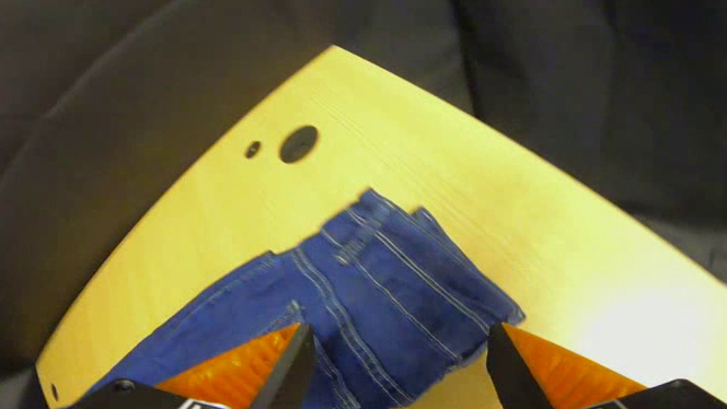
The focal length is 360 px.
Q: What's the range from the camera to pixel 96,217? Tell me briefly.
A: Measured from the camera, pixel 96,217 is 0.387 metres away.
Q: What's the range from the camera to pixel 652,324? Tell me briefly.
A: Measured from the camera, pixel 652,324 is 0.158 metres away.
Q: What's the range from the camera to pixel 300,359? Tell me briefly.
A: Measured from the camera, pixel 300,359 is 0.124 metres away.
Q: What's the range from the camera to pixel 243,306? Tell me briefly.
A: Measured from the camera, pixel 243,306 is 0.274 metres away.
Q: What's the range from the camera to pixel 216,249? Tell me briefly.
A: Measured from the camera, pixel 216,249 is 0.335 metres away.
